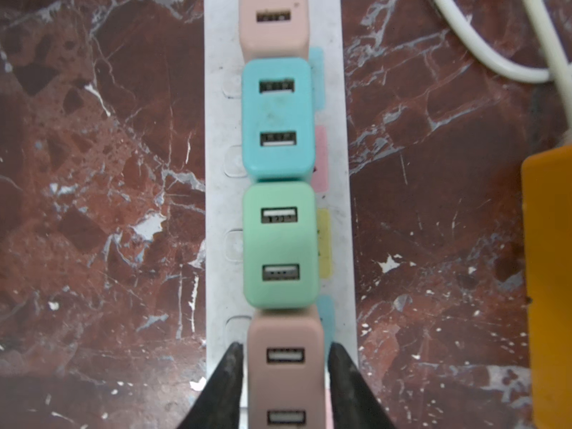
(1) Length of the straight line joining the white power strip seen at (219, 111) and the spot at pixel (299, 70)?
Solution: 2.6 in
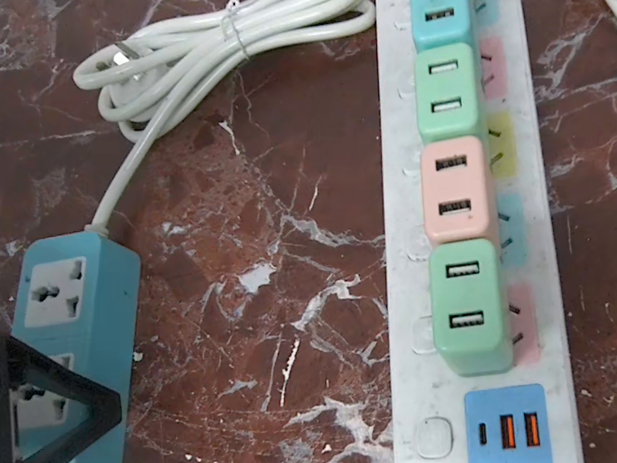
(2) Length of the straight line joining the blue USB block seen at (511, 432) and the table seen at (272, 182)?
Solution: 7.8 in
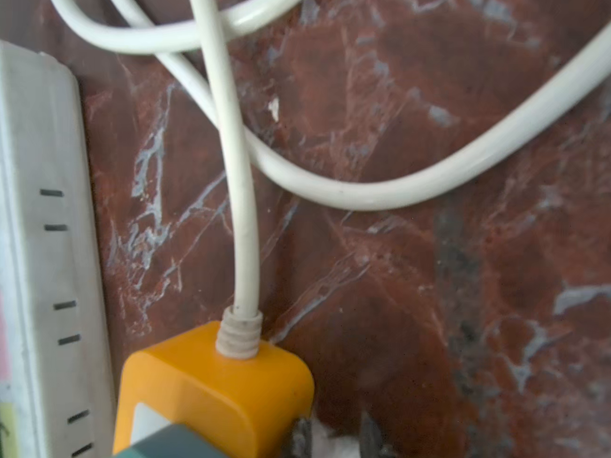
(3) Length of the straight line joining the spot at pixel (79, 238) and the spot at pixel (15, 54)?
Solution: 2.7 in
